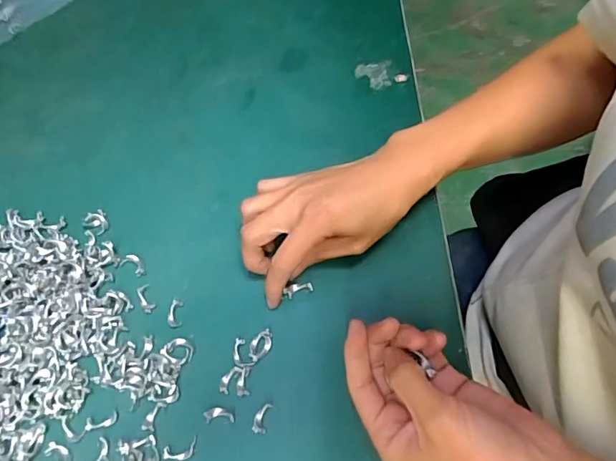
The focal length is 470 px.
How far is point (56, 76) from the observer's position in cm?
44.3

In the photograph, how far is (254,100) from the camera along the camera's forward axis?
42.0 cm

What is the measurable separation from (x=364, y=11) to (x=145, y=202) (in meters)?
0.28

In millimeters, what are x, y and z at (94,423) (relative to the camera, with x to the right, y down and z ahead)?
(-139, 126, 306)

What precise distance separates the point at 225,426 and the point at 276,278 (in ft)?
0.33

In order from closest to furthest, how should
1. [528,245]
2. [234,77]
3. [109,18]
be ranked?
[528,245], [234,77], [109,18]

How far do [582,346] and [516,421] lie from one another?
6.4 cm

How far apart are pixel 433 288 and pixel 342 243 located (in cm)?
7.5

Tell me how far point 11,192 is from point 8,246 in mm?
53

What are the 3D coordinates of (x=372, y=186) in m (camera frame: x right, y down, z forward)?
(0.042, -0.029, 0.310)

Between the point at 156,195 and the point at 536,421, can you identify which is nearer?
the point at 536,421

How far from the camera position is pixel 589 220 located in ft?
0.73

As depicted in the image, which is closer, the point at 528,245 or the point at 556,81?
the point at 556,81

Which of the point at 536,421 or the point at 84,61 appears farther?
the point at 84,61

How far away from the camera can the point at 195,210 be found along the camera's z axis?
0.38 m

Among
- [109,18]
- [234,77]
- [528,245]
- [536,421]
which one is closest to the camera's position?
[536,421]

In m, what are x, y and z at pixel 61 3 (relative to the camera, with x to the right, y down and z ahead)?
(-0.253, -0.233, 0.483)

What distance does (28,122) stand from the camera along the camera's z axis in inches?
16.73

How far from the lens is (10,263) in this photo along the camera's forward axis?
1.139ft

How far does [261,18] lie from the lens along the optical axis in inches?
18.08

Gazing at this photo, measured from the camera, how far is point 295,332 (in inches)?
12.92

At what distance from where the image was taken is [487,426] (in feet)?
0.73

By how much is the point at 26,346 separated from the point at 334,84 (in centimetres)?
32.3
